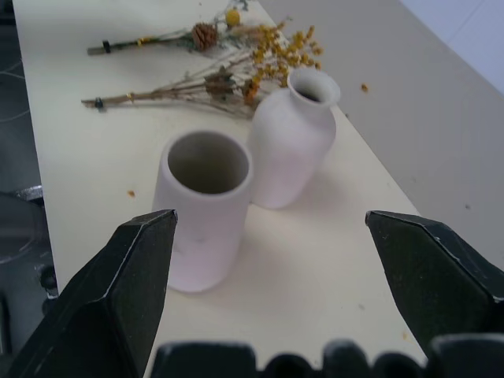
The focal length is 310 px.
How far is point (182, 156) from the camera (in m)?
0.203
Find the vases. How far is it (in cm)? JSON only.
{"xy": [204, 200], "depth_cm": 17.4}
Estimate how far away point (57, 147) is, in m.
0.329
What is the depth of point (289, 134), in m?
0.266
